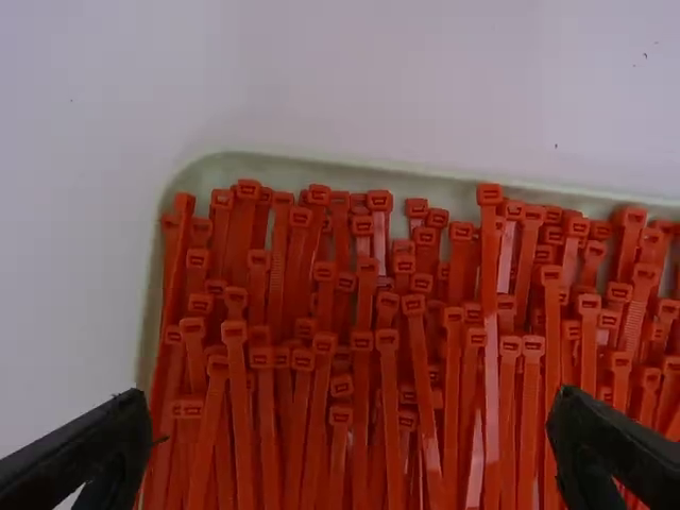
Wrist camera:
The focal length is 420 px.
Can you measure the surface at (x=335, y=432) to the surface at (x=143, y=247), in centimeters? 11.1 cm
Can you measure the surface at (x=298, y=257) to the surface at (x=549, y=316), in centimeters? 10.6 cm
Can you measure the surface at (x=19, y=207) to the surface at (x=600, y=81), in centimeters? 26.7 cm
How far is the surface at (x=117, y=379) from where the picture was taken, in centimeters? 17.2 cm
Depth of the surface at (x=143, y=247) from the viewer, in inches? 6.9 in
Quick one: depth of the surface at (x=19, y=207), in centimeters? 17.5 cm
